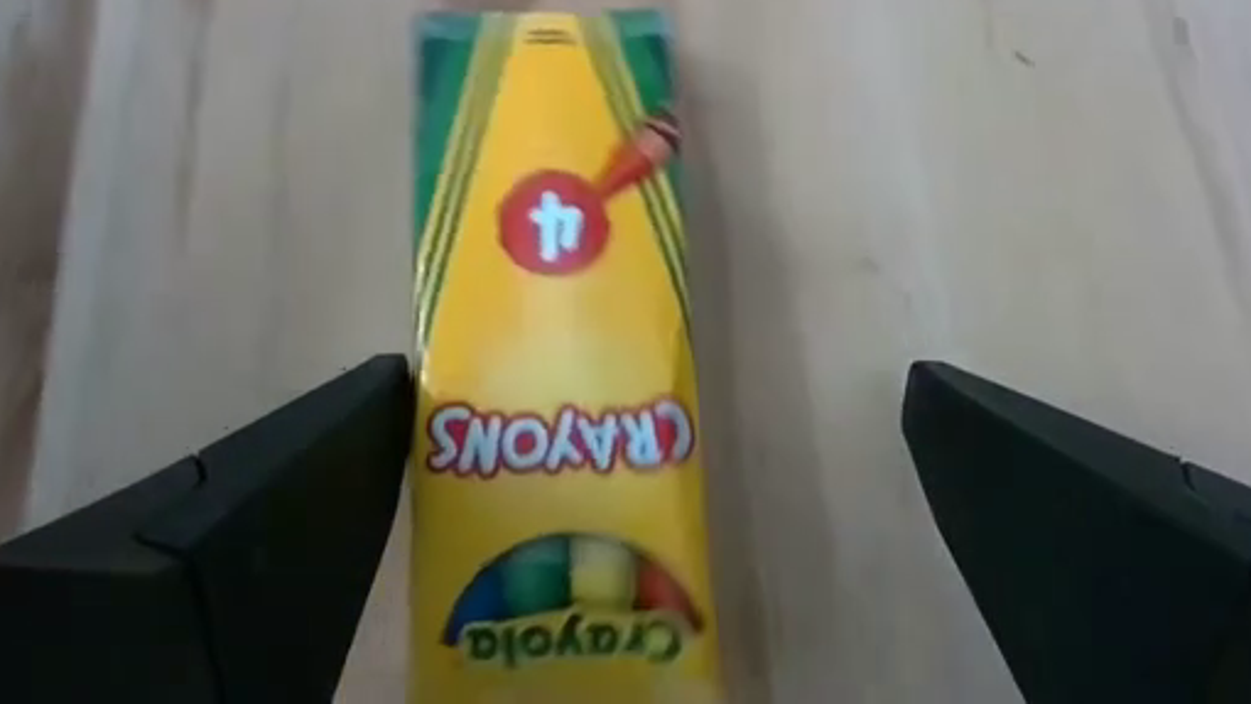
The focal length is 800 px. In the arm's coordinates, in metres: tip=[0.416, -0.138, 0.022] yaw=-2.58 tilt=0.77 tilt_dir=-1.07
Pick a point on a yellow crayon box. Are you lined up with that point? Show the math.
Yellow crayon box: at (560, 312)
Going straight down, the gripper lands at: (660, 406)
Gap right in the image ≈ -0.015 m
Gap up in the image ≈ 0.008 m
Image right, in the arm's axes = (cos(yaw), sin(yaw)) = (cos(-2.58), sin(-2.58)) = (-0.846, -0.533)
Image up, in the arm's axes = (-sin(yaw), cos(yaw)) = (0.533, -0.846)
Move = gap right · image right + gap up · image up = -0.015 · (-0.846, -0.533) + 0.008 · (0.533, -0.846) = (0.017, 0.001) m
Goal = tip + move = (0.416, -0.138) + (0.017, 0.001) = (0.433, -0.137) m
Length of the move = √(0.017² + 0.001²) = 0.017 m
Lined up (within 0.02 m)? 0.017 < 0.02, so yes
